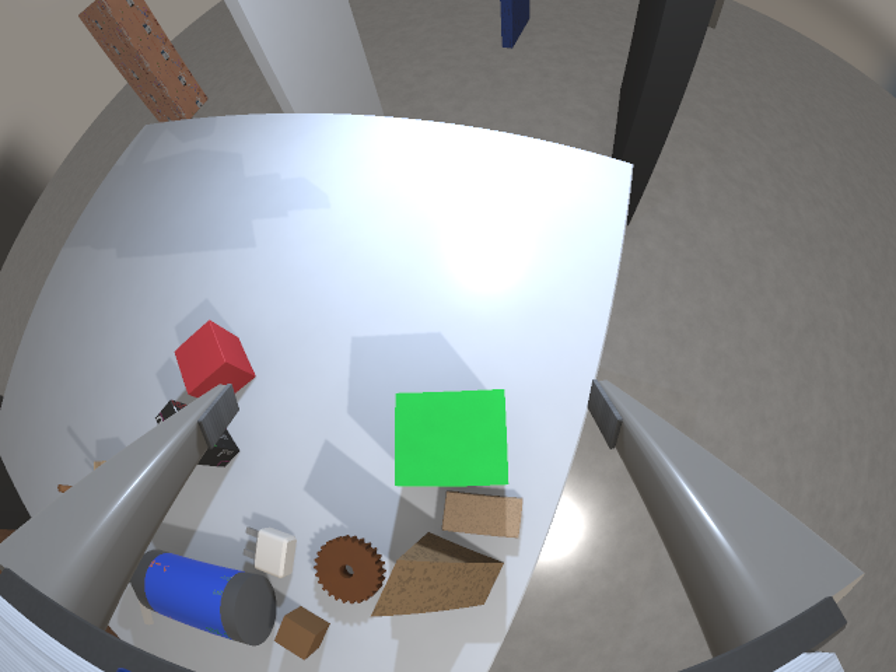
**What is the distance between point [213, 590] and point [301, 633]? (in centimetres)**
8.1

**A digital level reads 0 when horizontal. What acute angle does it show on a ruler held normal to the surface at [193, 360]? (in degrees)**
90

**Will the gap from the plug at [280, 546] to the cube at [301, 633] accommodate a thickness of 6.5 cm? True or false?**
False

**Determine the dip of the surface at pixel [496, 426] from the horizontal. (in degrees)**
0

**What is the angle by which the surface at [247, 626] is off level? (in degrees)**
90

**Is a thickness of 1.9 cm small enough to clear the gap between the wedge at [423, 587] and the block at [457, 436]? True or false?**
True

